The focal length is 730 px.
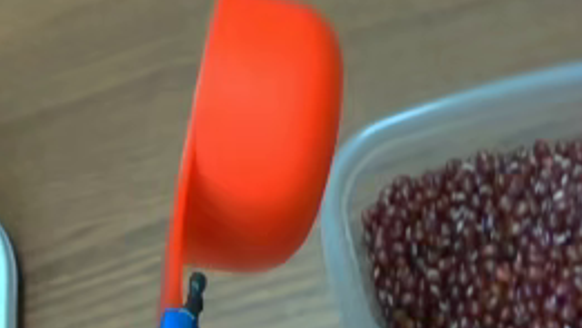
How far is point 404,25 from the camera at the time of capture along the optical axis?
43.2 cm

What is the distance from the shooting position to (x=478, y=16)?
1.389ft

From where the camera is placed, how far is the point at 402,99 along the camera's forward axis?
0.408m

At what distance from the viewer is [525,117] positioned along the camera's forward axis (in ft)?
1.057

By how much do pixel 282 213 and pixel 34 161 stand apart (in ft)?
1.166

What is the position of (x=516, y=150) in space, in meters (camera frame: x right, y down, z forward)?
(0.097, -0.006, 0.334)

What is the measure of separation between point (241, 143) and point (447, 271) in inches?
7.82

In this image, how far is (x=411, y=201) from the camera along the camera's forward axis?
329 millimetres

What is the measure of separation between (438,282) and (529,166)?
68 mm

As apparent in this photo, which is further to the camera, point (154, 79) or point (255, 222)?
point (154, 79)

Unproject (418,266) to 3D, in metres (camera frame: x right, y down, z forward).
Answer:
(0.051, 0.042, 0.312)

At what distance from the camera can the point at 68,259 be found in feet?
1.327

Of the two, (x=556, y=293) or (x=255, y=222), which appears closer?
(x=255, y=222)

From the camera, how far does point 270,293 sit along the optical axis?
0.369 metres

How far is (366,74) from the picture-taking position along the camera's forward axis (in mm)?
421

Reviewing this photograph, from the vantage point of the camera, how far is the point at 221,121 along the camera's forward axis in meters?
0.126

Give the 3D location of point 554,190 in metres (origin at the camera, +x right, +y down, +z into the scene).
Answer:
(0.108, 0.011, 0.319)

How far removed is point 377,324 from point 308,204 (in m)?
0.159

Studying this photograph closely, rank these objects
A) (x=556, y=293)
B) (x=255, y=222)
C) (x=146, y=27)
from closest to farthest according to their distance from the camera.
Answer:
(x=255, y=222), (x=556, y=293), (x=146, y=27)

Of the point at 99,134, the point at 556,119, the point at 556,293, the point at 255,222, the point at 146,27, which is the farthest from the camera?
the point at 146,27

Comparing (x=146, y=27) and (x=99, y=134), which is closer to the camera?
(x=99, y=134)

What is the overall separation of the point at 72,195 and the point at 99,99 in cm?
7.0
